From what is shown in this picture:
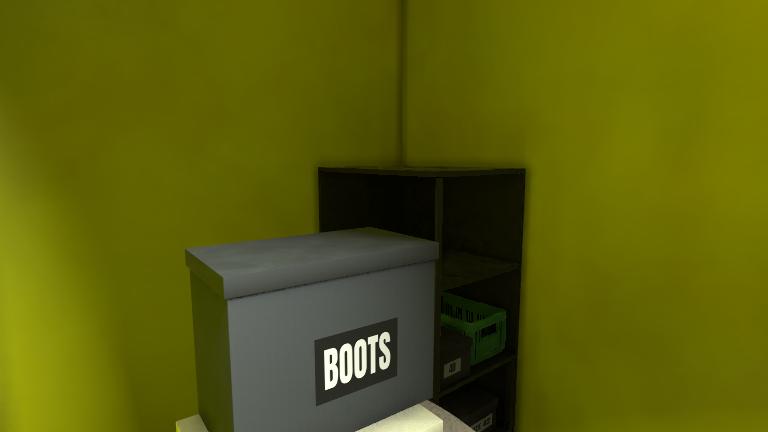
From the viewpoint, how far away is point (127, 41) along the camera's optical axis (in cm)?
111.3

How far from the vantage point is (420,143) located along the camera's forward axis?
5.507 feet

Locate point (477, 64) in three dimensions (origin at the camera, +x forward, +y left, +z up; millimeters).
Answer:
(1445, -311, 504)

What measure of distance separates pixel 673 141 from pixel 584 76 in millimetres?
288

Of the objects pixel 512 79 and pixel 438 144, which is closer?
pixel 512 79

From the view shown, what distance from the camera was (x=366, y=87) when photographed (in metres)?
1.617

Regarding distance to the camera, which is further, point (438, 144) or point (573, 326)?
point (438, 144)

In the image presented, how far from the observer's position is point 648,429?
1.141 meters

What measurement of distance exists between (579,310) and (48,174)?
1431 millimetres

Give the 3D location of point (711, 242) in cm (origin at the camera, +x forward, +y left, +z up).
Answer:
(100.0, -75.3, -6.1)

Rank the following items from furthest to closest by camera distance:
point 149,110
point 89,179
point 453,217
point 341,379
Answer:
point 453,217
point 149,110
point 89,179
point 341,379

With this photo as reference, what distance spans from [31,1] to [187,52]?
0.338 metres

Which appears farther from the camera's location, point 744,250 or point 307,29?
point 307,29

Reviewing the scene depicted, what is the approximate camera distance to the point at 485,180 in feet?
4.740

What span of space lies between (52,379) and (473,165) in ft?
4.397

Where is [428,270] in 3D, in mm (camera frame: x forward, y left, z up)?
(576, -59, -72)

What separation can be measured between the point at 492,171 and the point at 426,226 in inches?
19.47

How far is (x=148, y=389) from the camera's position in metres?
1.234

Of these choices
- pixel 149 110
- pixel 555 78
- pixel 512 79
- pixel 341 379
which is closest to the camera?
pixel 341 379

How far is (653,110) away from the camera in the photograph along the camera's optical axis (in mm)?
1065

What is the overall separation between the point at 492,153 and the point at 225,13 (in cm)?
91.9

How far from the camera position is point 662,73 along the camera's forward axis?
1.044 meters

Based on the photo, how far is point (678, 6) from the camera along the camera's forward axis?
1.007m
